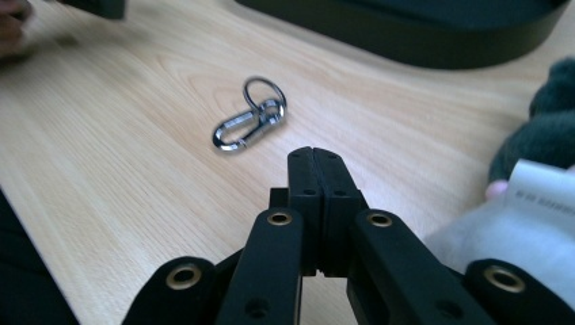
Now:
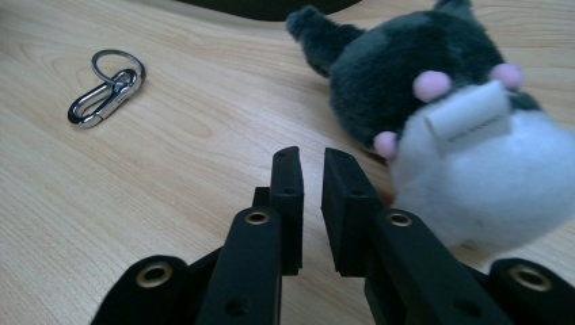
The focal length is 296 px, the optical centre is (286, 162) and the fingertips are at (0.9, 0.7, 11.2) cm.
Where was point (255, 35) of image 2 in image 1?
[401, 81]
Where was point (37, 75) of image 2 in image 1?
[175, 89]
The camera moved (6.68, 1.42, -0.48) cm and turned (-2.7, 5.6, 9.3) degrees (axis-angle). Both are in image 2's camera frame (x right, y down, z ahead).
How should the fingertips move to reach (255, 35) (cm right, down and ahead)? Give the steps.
Match in image 1: (401, 81)
Lens distortion: small
With the camera's turn undone = (401, 81) rotated by (2.7, -5.6, -9.3) degrees = (355, 53)
Disparity in x = 355 - 255 = 100 px
Pixels from centre = 355 - 286 = 69 px
Depth = (focal length * move right - pixels from centre * move ahead) / disparity = (296 * 6.68 - 69 * (-0.48)) / 100 = (1977.28 - (-33.12)) / 100 = 2010.4 / 100 = 20.1 cm
Right of the camera = (x - centre x) * depth / focal length = (255 - 286) * 20.1 / 296 = -2.1 cm
Down from the camera = (y - centre y) * depth / focal length = (35 - 162) * 20.1 / 296 = -8.6 cm
Offset = (right, down, depth) - fingertips = (-2.1, -8.6, 20.1) - (0.9, 0.7, 11.2) = (-3.0, -9.3, 8.9) cm
If I closed now, would that point be between the fingertips? no
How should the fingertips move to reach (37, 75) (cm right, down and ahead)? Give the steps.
Match in image 1: (175, 89)
Lens distortion: small
With the camera's turn undone = (175, 89) rotated by (2.7, -5.6, -9.3) degrees = (127, 93)
Disparity in x = 127 - 37 = 90 px
Pixels from centre = 127 - 286 = -159 px
Depth = (focal length * move right - pixels from centre * move ahead) / disparity = (296 * 6.68 - (-159) * (-0.48)) / 90 = (1977.28 - 76.32) / 90 = 1900.96 / 90 = 21.1 cm
Right of the camera ~ -18.0 cm
Down from the camera ~ -6.3 cm
Offset = (right, down, depth) - fingertips = (-18.0, -6.3, 21.1) - (0.9, 0.7, 11.2) = (-18.9, -7.0, 9.9) cm
If I closed now, would that point be between the fingertips? no
